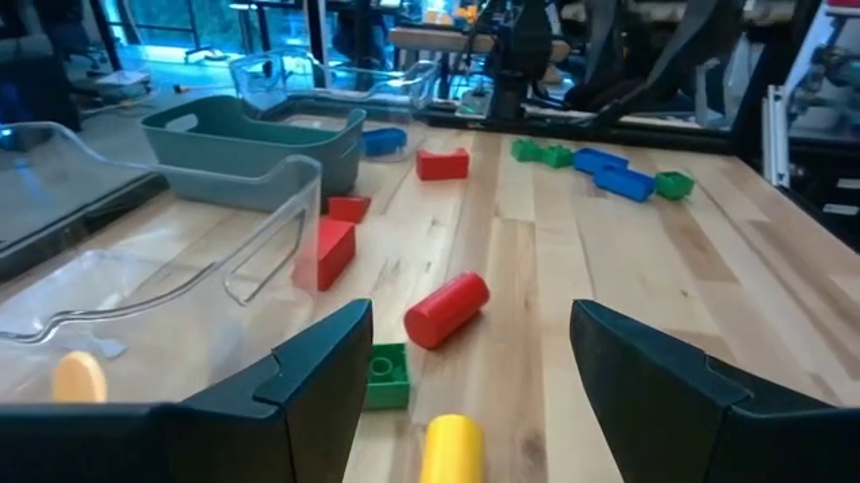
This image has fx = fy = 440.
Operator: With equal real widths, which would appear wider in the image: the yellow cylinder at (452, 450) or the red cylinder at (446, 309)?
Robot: The yellow cylinder
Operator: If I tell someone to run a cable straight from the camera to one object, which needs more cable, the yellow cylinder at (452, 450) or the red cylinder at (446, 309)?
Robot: The red cylinder
